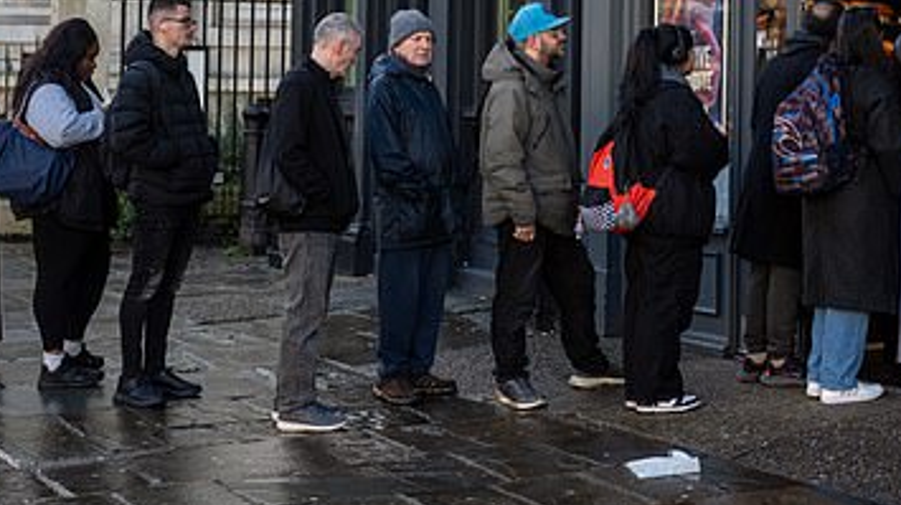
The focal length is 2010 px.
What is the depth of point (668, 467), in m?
8.016
